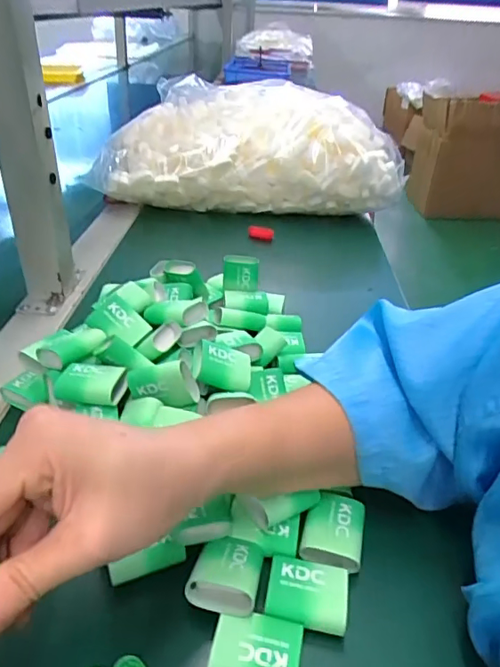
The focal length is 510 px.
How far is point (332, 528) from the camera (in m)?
0.30
